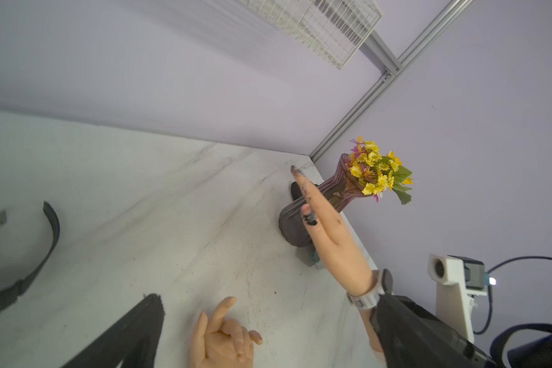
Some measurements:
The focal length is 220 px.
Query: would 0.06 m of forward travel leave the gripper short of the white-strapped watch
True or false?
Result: true
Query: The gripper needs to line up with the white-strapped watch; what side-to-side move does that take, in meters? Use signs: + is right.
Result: 0.12
